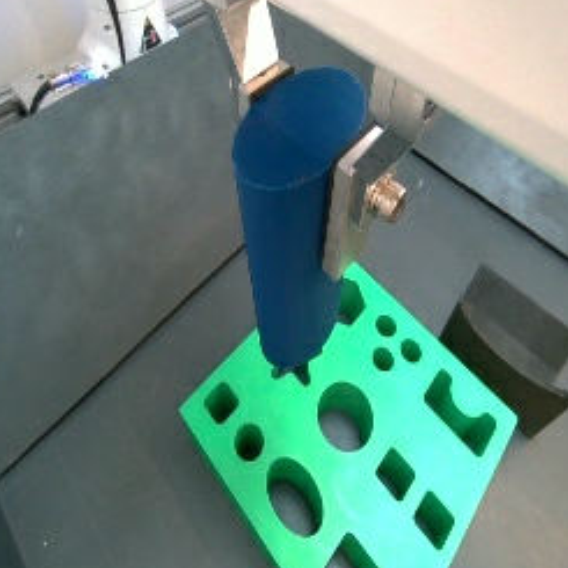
| the spot at (469, 193) → the spot at (15, 107) length (centimeters) | 76.8 |
| depth of the spot at (195, 256) (centimeters) | 44.9 |
| nearest pick (the spot at (566, 205), the spot at (154, 513)) | spot at (154, 513) |
| camera range to the spot at (469, 193) (centimeters) | 56.7 |
| depth to the spot at (198, 448) (centimeters) | 35.8 |
| measured depth of the spot at (121, 450) (centimeters) | 36.1 |
| the spot at (566, 205) to the spot at (198, 448) dist (centimeters) | 54.2 |
| the spot at (15, 107) range from camera (centimeters) | 62.1 |
